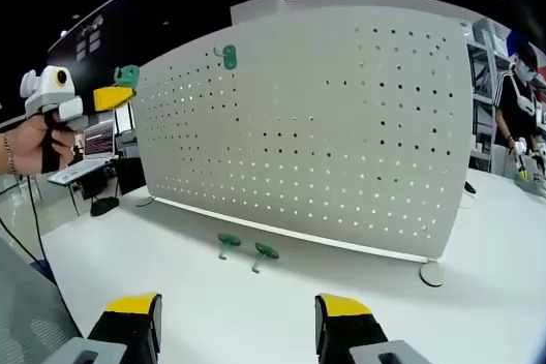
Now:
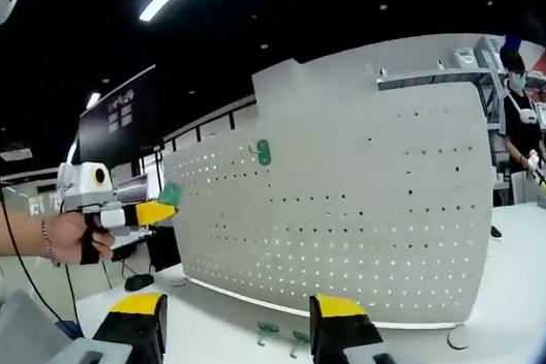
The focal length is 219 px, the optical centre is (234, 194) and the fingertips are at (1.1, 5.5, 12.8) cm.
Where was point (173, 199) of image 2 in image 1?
[131, 81]
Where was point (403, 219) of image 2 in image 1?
[373, 150]
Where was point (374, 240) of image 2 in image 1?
[342, 167]
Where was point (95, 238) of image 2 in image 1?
[55, 137]
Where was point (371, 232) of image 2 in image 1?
[339, 158]
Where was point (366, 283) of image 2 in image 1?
[332, 211]
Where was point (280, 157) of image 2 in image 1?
[246, 64]
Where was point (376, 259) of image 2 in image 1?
[343, 187]
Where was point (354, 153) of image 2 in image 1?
[324, 69]
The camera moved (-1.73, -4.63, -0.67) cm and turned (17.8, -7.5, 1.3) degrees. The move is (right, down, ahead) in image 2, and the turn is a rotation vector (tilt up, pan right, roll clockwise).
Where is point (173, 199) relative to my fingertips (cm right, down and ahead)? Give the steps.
Same point in image 1: (131, 81)
Lens distortion: too large to triangulate
Estimated depth: about 26.6 cm
Right of the camera: about -7.6 cm
Down from the camera: about 0.6 cm
From the fingertips = (right, down, depth) - fingertips = (-7.6, 0.6, 26.6) - (1.1, 5.5, 12.8) = (-8.7, -4.9, 13.8) cm
Between the fingers? no
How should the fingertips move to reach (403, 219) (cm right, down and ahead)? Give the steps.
Same point in image 1: (373, 150)
Lens distortion: too large to triangulate
Estimated depth: about 23.5 cm
Right of the camera: about 23.3 cm
Down from the camera: about 3.5 cm
From the fingertips = (right, down, depth) - fingertips = (23.3, 3.5, 23.5) - (1.1, 5.5, 12.8) = (22.2, -2.0, 10.7) cm
Between the fingers? no
